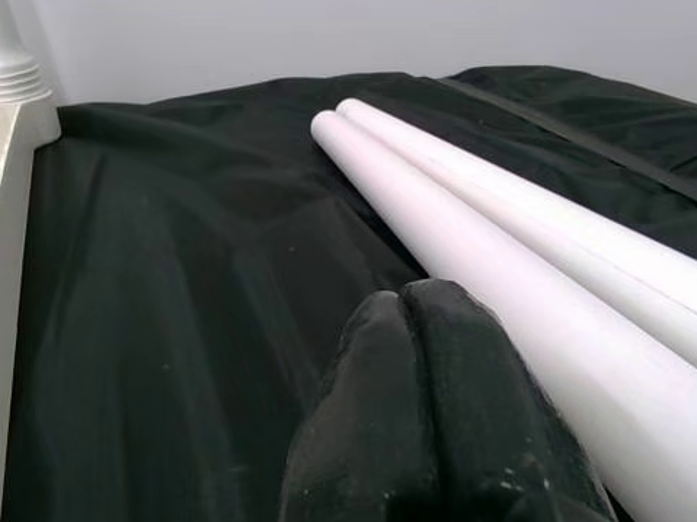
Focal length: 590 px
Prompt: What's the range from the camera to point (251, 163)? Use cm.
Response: I'd say 35.6 cm.

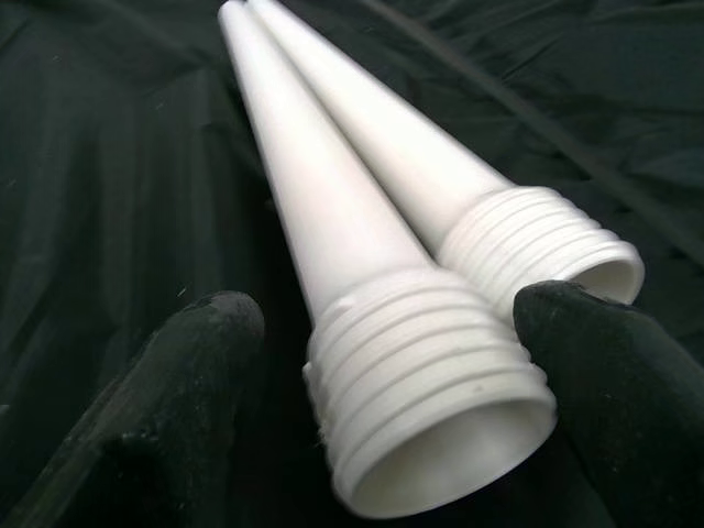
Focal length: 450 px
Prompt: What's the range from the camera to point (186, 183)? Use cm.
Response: I'd say 21.9 cm.

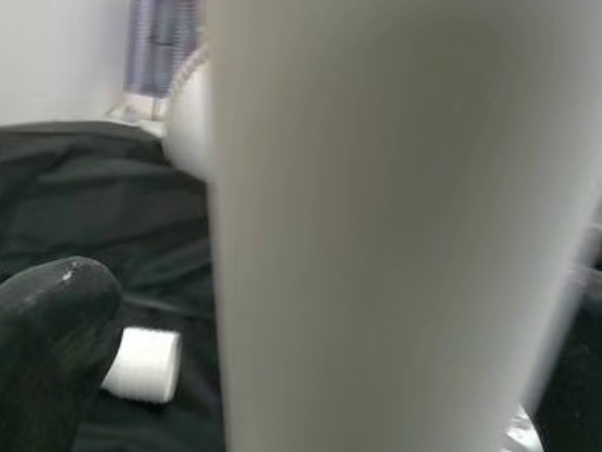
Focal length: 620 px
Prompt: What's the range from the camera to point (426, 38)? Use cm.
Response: I'd say 5.2 cm.

